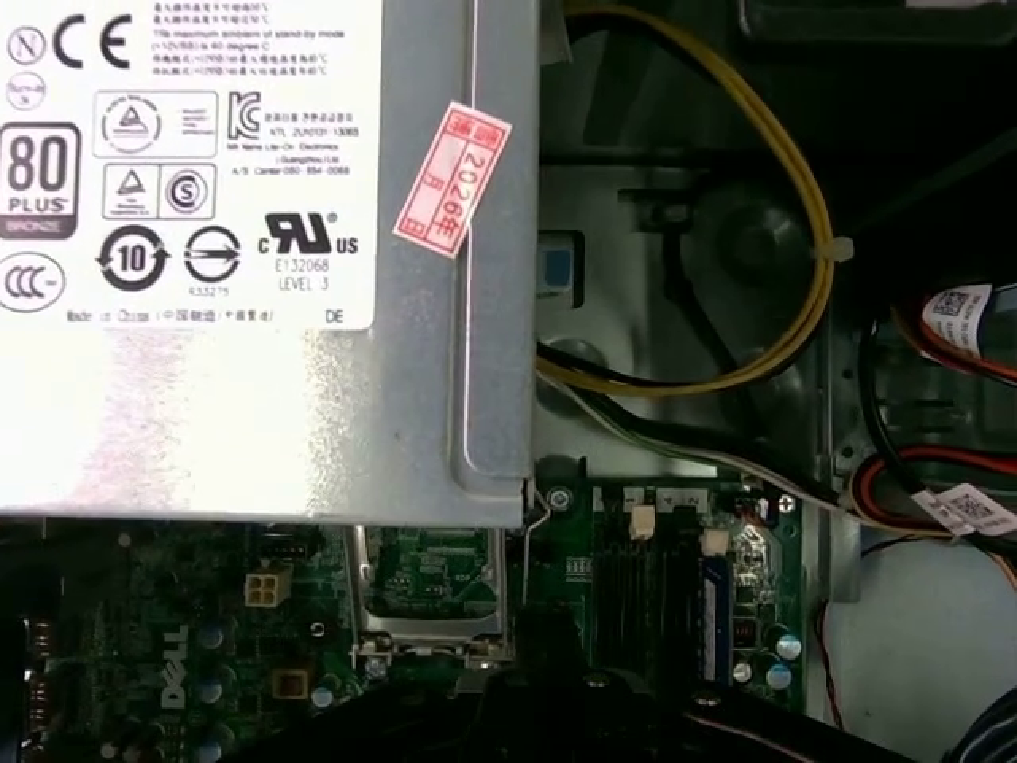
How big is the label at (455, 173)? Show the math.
Physical size ≈ 1.5 cm
Edge pixels: (423, 245), (482, 113)
Size in pixels = √((482 - 423)² + (245 - 113)²) = 145 px
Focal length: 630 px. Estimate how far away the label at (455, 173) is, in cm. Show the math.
Depth = focal length · physical size / size in pixels = 630 · 1.5 / 145 = 6.5 cm
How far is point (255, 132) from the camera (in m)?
0.07
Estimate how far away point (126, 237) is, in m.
0.06
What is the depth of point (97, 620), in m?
0.20
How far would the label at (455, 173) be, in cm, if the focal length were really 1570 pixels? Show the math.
Depth = focal length · physical size / size in pixels = 1570 · 1.5 / 145 = 16.2 cm
